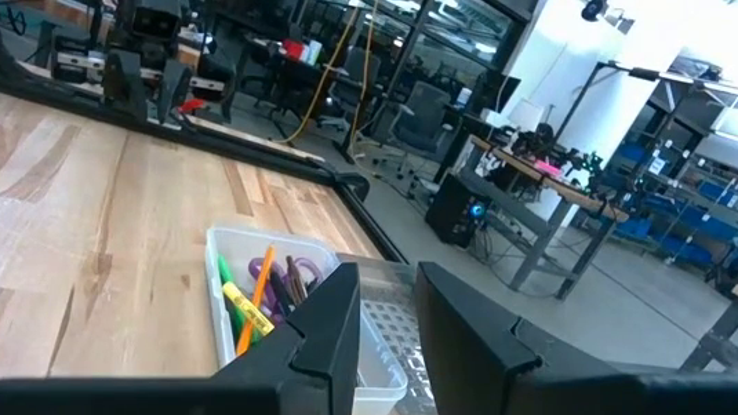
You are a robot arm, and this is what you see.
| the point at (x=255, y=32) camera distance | 415 cm |
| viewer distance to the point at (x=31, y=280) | 31 cm |
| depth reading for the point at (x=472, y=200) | 342 cm |
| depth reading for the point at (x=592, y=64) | 483 cm |
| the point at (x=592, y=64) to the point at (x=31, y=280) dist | 545 cm |
